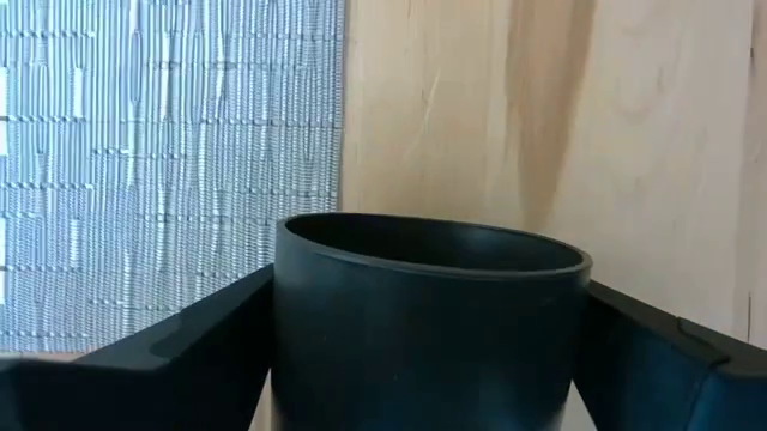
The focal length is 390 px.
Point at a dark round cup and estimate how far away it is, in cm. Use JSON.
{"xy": [429, 305], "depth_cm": 6.5}
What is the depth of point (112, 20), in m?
0.144
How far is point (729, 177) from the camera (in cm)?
14.7
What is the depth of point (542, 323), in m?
0.071
